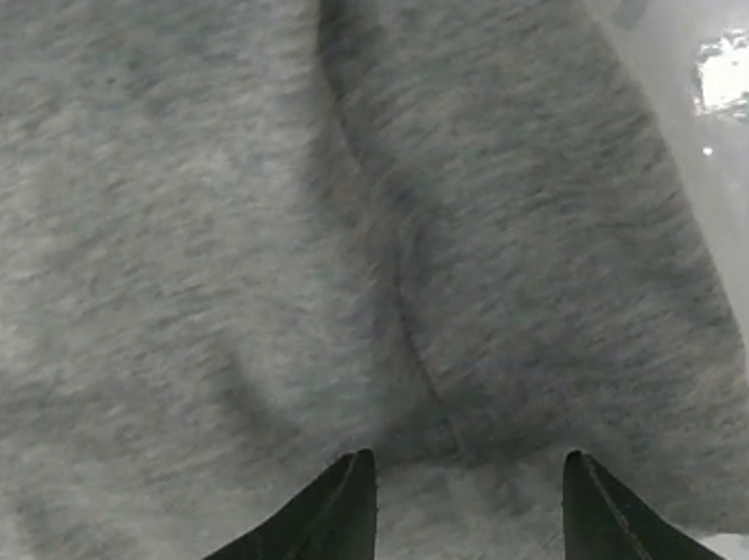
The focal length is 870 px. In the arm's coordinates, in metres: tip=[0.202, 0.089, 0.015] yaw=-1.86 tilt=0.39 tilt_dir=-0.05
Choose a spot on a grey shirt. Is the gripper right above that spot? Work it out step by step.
Grey shirt: pixel (88, 162)
Going straight down, the gripper lands at: (469, 464)
Offset right in the image: about -0.056 m
Offset up in the image: about 0.053 m
Image right, in the arm's axes = (cos(yaw), sin(yaw)) = (cos(-1.86), sin(-1.86)) = (-0.285, -0.958)
Image up, in the arm's axes = (-sin(yaw), cos(yaw)) = (0.958, -0.285)
Move = offset right * image right + offset up * image up = -0.056 * (-0.285, -0.958) + 0.053 * (0.958, -0.285) = (0.067, 0.039) m
New position = tip + move = (0.202, 0.089) + (0.067, 0.039) = (0.269, 0.128) m
Distance to move = sqrt(0.067^2 + 0.039^2) = 0.078 m
Lined up (within 0.02 m)? 0.078 >= 0.02, so no
